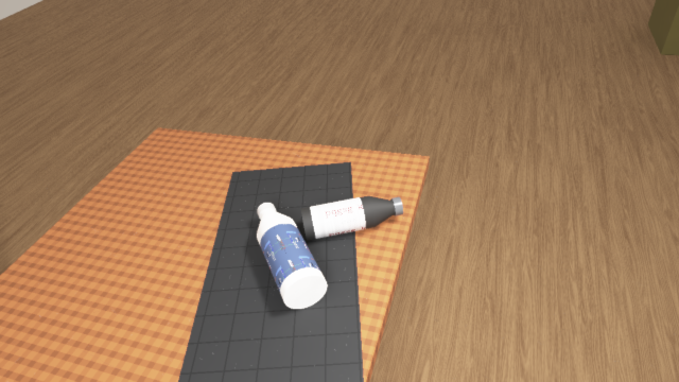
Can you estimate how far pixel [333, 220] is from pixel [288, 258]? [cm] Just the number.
11
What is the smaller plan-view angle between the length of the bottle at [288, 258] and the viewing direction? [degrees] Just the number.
19
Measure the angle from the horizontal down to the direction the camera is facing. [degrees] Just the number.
40
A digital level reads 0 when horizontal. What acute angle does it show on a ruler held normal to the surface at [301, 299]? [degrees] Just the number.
0
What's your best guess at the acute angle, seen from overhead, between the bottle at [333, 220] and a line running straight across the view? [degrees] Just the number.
10
